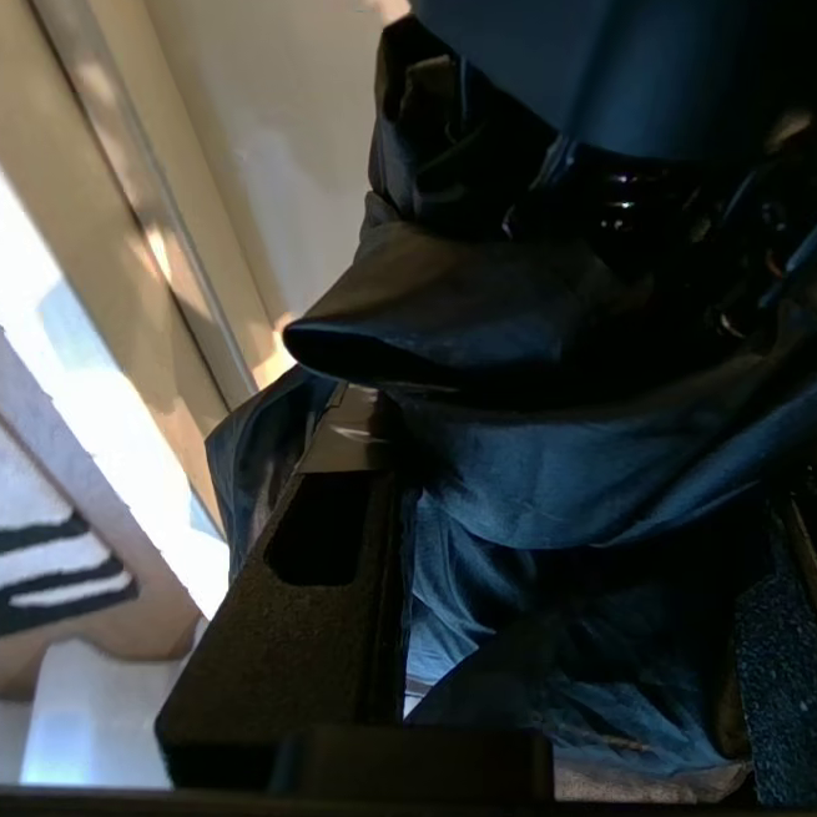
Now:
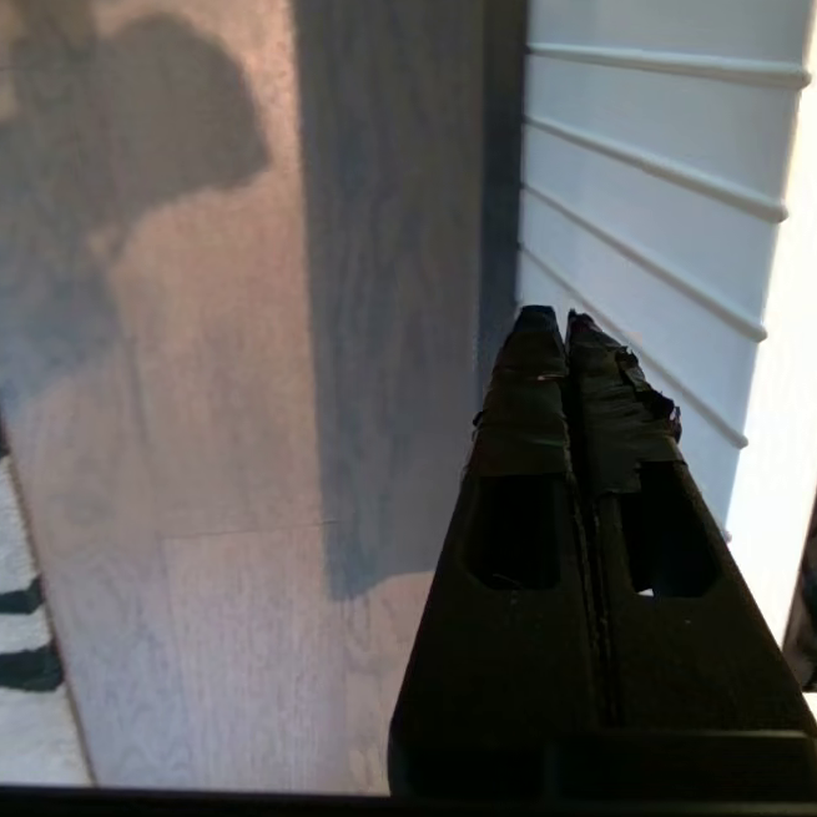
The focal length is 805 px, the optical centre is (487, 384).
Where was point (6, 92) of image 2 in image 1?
out of view
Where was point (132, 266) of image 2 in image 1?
out of view
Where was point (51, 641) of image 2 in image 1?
out of view
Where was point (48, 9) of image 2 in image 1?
out of view
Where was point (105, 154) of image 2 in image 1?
out of view
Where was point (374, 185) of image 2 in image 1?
out of view
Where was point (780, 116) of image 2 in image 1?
out of view
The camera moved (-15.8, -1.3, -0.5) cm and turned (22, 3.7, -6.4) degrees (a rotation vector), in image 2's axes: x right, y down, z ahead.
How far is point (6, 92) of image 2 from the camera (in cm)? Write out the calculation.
In image 1: out of view, so can't triangulate
Depth ≈ 44.7 cm
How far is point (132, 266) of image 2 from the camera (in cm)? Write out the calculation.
In image 1: out of view, so can't triangulate
Depth ≈ 49.9 cm
